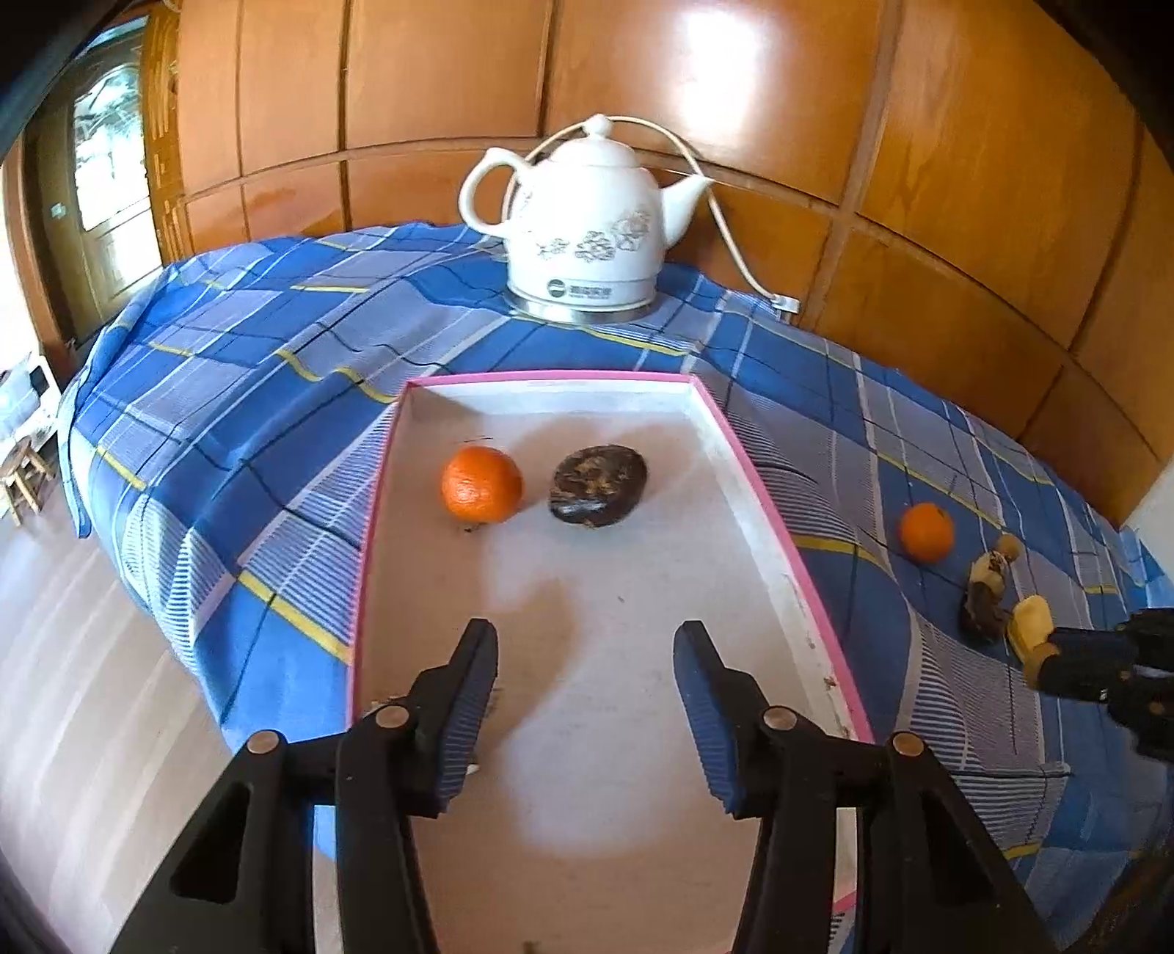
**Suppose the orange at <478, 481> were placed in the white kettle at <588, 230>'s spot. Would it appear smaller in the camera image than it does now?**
yes

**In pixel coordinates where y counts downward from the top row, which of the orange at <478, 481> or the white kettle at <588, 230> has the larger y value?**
the orange

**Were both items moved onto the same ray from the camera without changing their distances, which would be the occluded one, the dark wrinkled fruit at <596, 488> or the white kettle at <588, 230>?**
the white kettle

